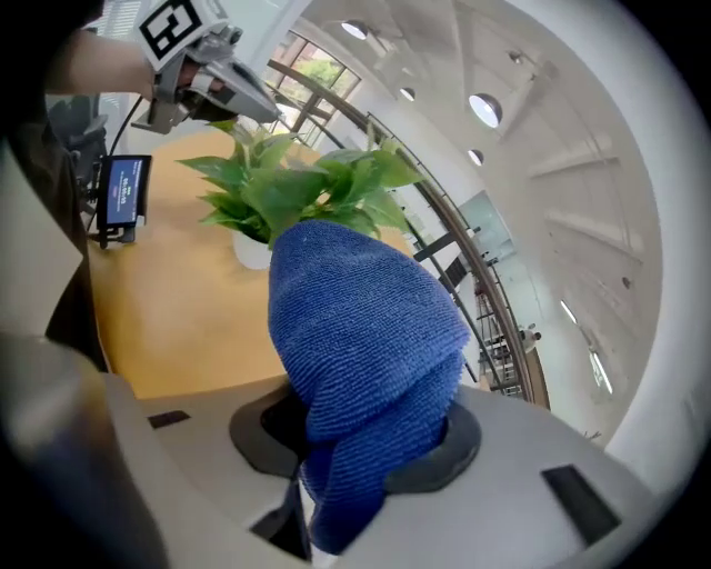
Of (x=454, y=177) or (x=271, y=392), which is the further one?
(x=454, y=177)

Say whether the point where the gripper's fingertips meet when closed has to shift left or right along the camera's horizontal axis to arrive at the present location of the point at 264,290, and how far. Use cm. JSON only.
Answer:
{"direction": "left", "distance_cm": 15.9}

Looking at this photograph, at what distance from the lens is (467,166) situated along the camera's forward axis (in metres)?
3.437

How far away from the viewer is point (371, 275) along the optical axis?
7.8cm

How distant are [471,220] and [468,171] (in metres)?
1.377

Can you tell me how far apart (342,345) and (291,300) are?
1.27 inches

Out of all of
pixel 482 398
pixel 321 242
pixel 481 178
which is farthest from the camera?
pixel 481 178

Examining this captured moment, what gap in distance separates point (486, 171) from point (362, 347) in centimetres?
553.4

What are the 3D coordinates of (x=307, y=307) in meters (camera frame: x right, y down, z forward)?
(-0.022, 0.009, 0.073)

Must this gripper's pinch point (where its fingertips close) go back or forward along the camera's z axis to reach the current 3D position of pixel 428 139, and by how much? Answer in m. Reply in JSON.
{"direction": "forward", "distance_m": 3.491}

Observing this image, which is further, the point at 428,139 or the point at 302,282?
the point at 428,139

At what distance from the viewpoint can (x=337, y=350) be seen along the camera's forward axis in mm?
64

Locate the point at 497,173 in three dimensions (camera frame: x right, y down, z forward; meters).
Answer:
(3.639, -2.917, 3.082)

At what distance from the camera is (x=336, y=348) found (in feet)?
0.210

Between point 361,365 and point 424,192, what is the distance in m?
0.944

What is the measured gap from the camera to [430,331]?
6.5 centimetres

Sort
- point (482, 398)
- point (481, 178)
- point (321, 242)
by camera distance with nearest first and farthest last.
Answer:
1. point (482, 398)
2. point (321, 242)
3. point (481, 178)

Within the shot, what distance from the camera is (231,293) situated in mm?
244

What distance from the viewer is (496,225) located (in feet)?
12.327

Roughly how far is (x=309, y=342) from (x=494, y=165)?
5.568 meters

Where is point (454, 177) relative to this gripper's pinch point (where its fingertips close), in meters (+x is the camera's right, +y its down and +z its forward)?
(2.756, -3.103, 3.689)

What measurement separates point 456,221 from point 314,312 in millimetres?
932

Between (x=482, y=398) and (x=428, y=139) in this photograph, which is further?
(x=428, y=139)

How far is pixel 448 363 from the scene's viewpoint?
6.1 centimetres

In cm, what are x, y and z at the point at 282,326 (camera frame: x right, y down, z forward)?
(-3.5, 1.9, 7.5)

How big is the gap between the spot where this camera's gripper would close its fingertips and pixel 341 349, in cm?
5.1

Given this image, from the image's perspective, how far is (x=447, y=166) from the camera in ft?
12.304
